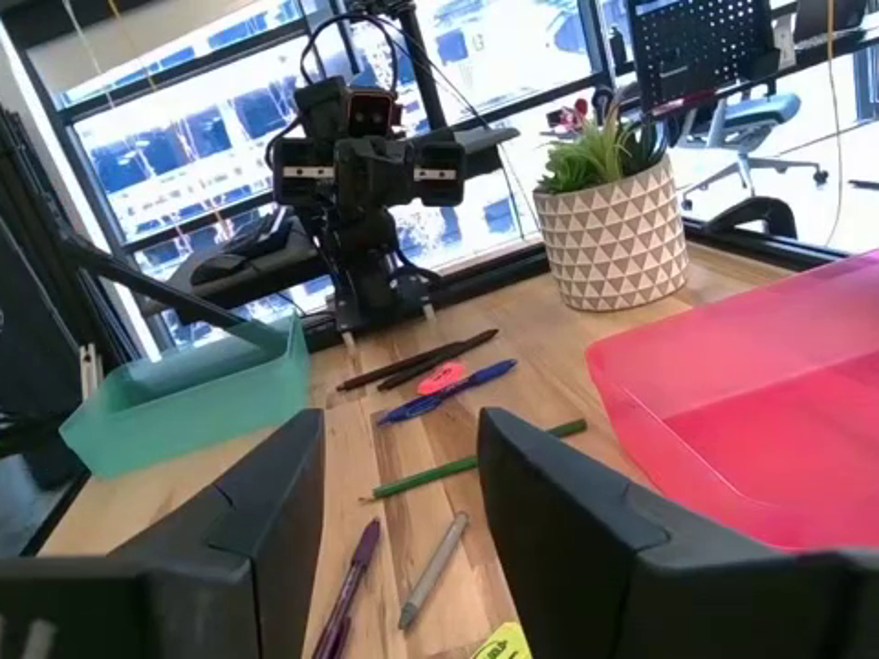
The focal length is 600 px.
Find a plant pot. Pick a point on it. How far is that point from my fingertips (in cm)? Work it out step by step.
Where the fingertips would meet: pixel (409, 433), depth ≈ 10.9 cm
Plant pot: pixel (610, 226), depth ≈ 56.0 cm
Forward = object depth − fingertip depth = 56.0 − 10.9 = 45.1 cm
Right of the fingertips ≈ 23.4 cm
Down from the fingertips ≈ -11.8 cm
Straight-line distance = √(forward² + right² + down²) = √(45.1² + 23.4² + (-11.8)²) = 52.2 cm
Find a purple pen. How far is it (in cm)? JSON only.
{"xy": [363, 557], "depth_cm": 37.2}
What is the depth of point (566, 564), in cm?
7.4
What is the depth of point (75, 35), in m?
3.30
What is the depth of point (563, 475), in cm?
7.9
